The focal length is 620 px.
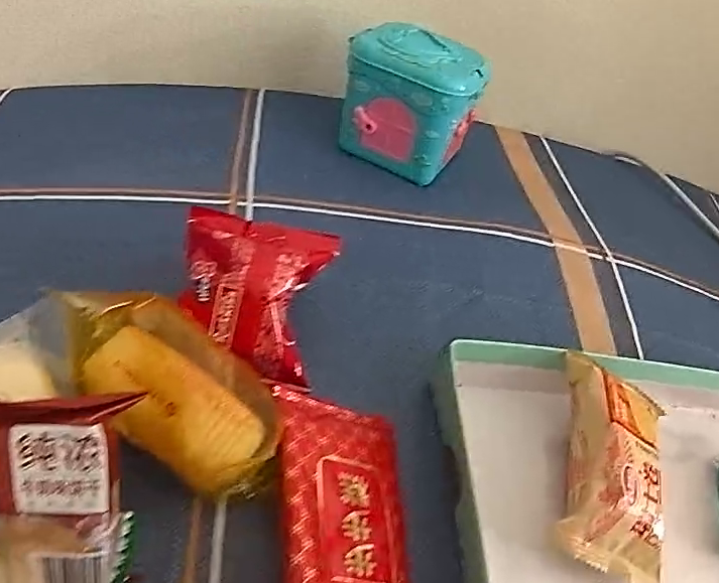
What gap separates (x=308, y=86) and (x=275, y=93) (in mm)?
26

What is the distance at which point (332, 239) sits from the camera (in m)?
0.292

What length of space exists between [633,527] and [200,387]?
18.3 centimetres

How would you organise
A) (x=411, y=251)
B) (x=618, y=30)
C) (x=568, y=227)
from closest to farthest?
(x=411, y=251)
(x=568, y=227)
(x=618, y=30)

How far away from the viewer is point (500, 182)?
44.0 cm

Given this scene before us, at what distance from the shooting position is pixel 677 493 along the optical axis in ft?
0.937

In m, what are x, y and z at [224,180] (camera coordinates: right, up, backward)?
(-0.079, 0.070, -0.371)

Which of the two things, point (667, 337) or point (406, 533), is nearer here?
point (406, 533)

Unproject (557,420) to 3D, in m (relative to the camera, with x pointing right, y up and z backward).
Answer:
(0.101, -0.059, -0.297)

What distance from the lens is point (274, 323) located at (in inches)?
9.95

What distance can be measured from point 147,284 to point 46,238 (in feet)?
0.230

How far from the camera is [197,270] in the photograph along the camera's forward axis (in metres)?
0.262

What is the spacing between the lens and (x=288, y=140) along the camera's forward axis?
41.9 cm

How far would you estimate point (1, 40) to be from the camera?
0.402 meters

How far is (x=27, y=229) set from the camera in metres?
0.313

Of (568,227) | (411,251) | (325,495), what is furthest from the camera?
(568,227)

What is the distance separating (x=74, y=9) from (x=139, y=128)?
4.73 inches

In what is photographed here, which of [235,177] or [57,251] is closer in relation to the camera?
[57,251]

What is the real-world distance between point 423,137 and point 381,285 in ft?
0.378

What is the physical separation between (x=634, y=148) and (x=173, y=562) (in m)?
0.523

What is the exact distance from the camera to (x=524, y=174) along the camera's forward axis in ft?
1.503

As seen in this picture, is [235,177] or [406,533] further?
[235,177]

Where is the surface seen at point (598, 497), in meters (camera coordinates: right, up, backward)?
(0.101, -0.076, -0.230)
